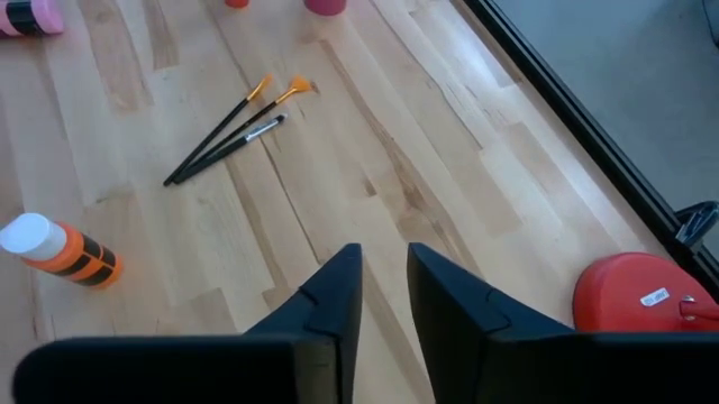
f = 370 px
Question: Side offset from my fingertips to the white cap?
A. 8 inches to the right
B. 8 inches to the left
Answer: B

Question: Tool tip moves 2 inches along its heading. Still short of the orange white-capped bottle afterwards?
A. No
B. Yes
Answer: B

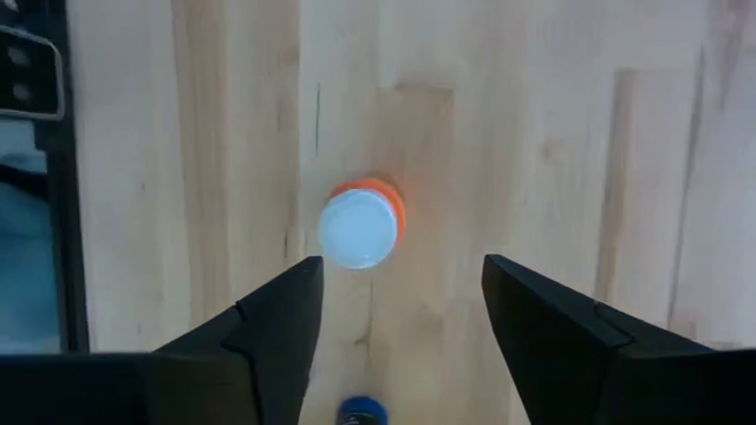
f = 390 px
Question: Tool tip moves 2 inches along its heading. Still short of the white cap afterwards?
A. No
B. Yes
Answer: A

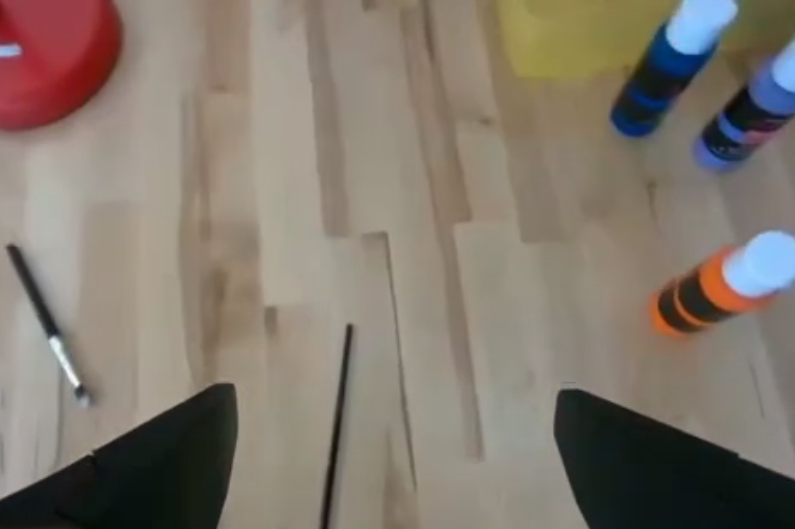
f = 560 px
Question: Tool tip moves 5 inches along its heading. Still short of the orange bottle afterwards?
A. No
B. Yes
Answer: B

